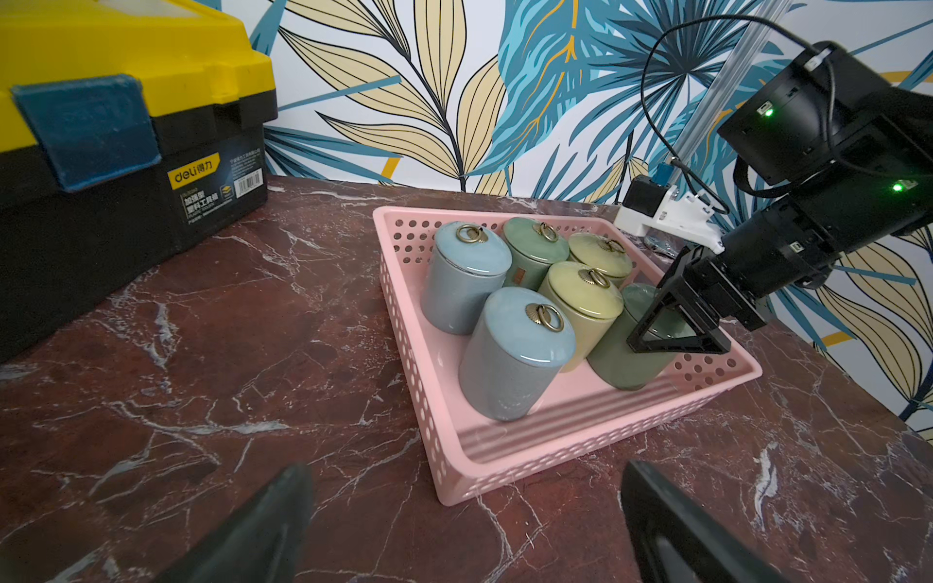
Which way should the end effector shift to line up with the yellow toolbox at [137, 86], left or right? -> left
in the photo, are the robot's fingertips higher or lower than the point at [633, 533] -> higher
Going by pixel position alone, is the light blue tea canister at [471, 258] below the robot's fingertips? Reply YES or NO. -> NO
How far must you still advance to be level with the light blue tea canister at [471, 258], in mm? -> 220 millimetres
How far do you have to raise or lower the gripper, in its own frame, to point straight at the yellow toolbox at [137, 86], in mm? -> up by 104 millimetres
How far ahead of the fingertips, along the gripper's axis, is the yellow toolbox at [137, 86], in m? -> 0.199 metres
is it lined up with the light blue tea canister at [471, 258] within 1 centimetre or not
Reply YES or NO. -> NO
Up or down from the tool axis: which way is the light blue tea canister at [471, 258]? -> down
